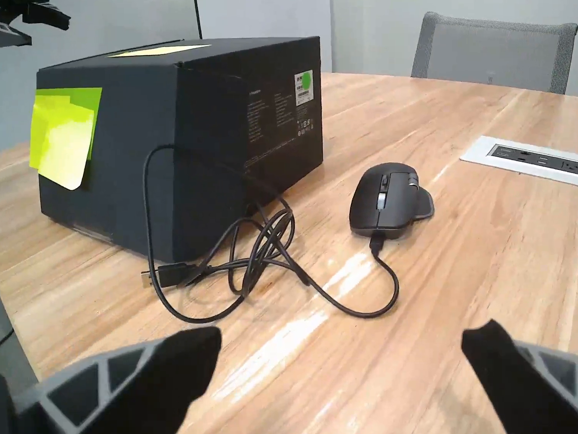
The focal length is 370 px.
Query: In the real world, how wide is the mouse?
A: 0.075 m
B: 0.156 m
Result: A: 0.075 m
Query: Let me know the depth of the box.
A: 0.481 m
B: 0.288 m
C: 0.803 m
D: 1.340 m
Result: B: 0.288 m
